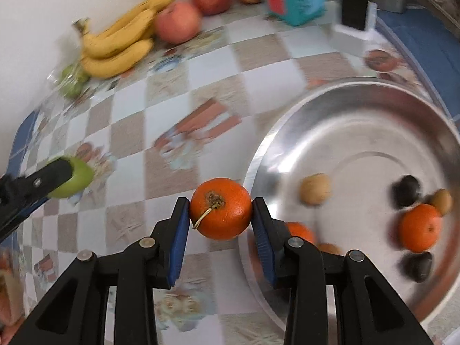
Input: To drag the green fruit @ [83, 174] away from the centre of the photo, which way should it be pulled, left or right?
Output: left
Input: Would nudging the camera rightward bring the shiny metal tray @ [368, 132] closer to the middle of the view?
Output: yes
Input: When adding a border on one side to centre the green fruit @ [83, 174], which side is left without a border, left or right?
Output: right
